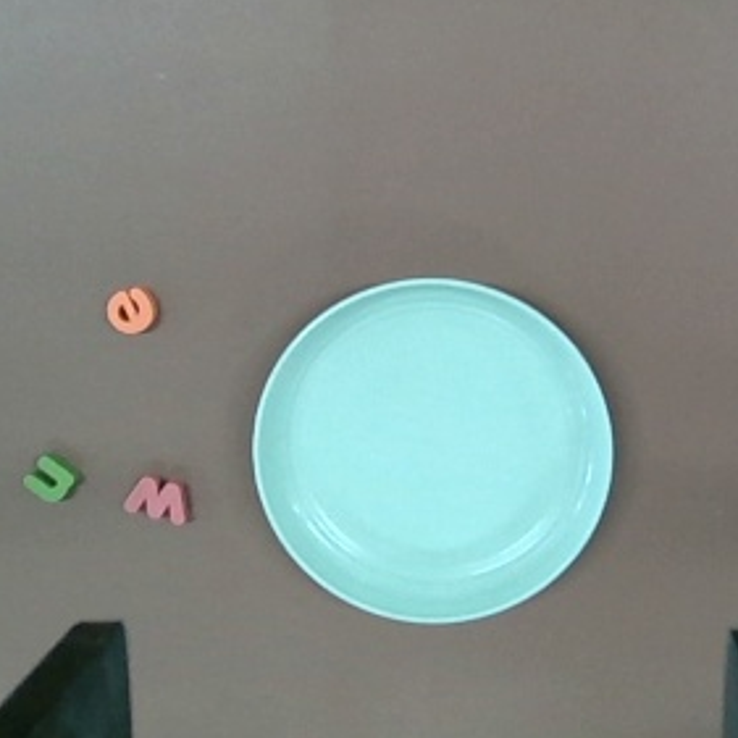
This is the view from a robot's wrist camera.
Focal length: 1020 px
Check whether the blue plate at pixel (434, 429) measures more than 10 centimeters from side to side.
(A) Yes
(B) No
A
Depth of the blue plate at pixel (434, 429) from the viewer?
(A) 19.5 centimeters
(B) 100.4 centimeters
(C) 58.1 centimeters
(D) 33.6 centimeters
C
